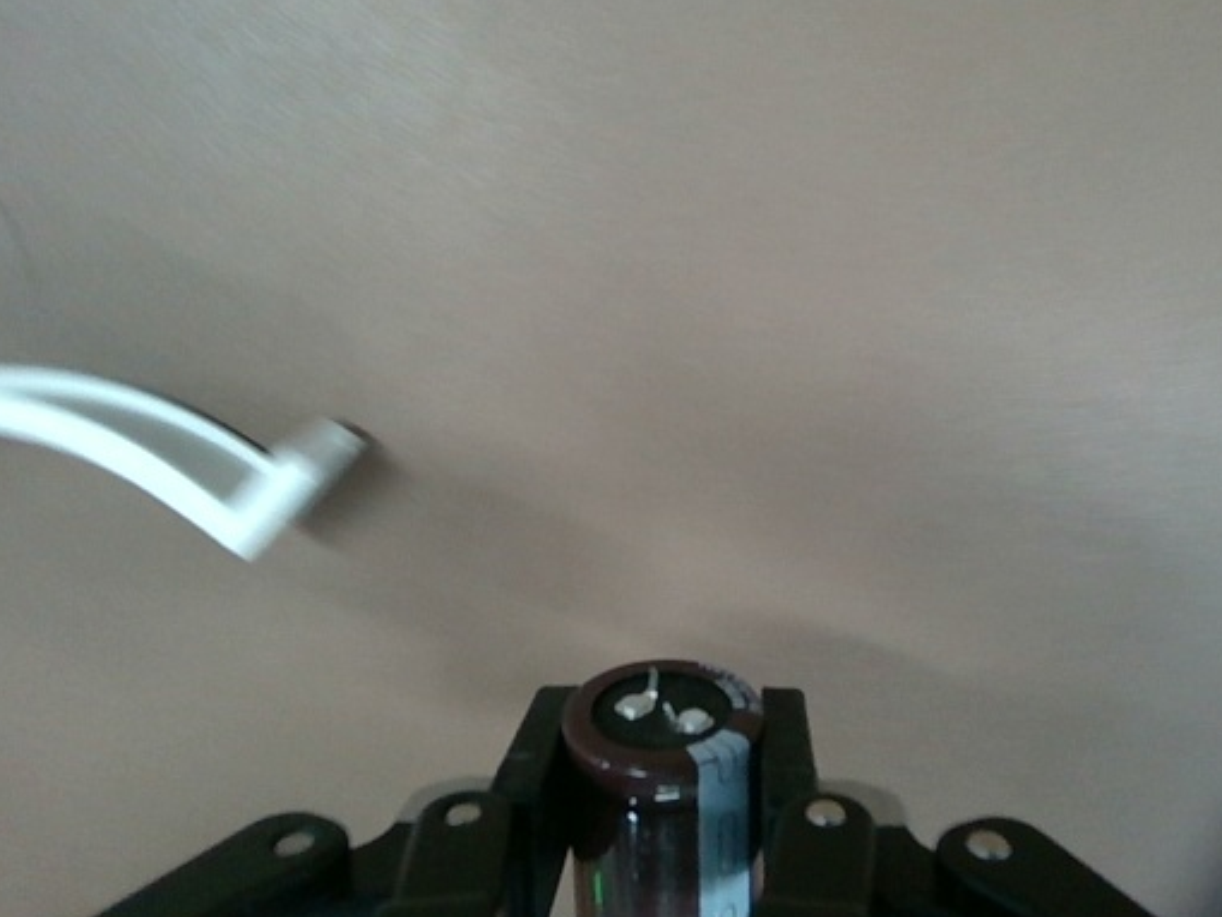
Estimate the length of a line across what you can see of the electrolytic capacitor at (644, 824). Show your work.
Physical size ≈ 2.5 cm
Opposite edges: (574, 824), (750, 824)
Size in pixels = 750 - 574 = 176 px
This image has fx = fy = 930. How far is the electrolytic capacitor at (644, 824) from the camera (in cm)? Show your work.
Depth = focal length * physical size / size in pixels = 930 * 2.5 / 176 = 13.2 cm
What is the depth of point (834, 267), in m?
0.203
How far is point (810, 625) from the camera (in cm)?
21.6
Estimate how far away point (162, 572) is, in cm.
20.6
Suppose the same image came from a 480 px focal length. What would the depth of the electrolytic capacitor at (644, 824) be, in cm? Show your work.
Depth = focal length * physical size / size in pixels = 480 * 2.5 / 176 = 6.8 cm
